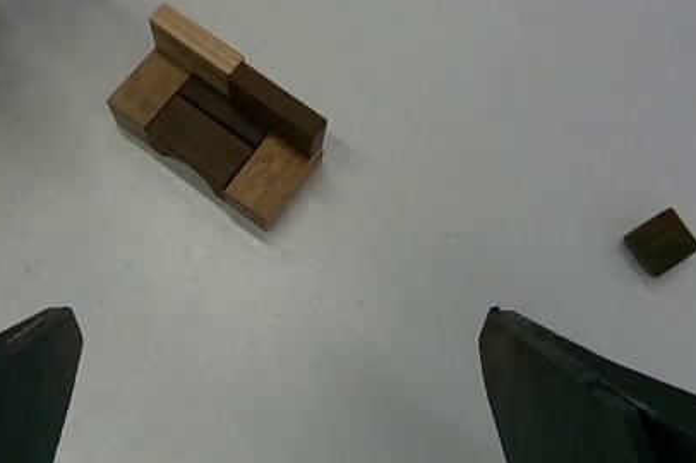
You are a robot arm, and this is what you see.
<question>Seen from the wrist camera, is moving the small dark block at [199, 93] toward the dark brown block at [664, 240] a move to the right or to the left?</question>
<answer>right</answer>
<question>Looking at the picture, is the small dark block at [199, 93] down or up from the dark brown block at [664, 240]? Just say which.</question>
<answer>up</answer>
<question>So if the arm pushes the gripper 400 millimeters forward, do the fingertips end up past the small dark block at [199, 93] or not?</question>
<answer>yes</answer>
